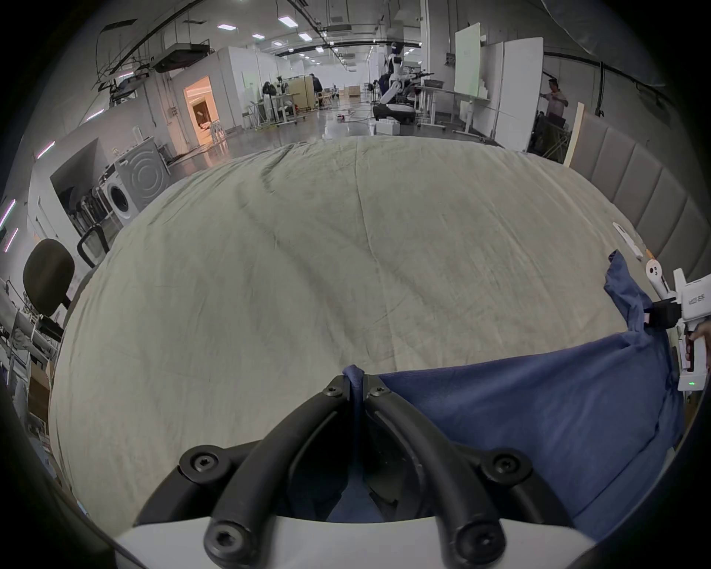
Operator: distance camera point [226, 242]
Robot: Around 27.7 centimeters.
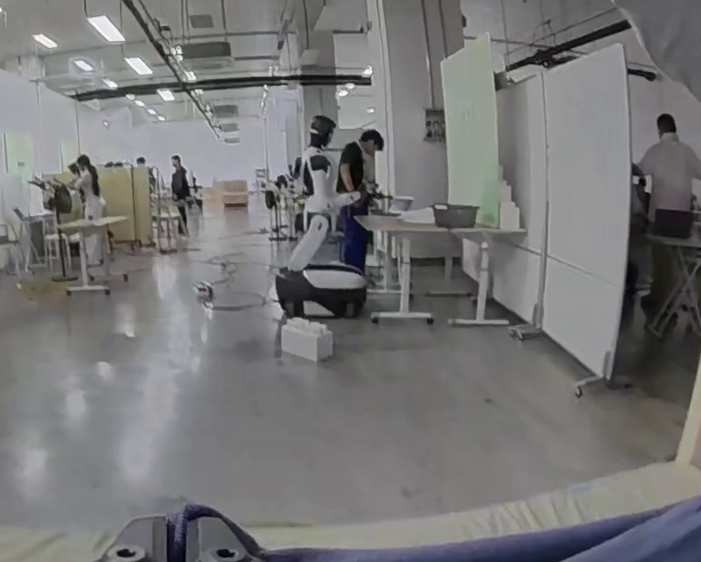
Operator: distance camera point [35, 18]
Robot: Around 577.8 centimeters.
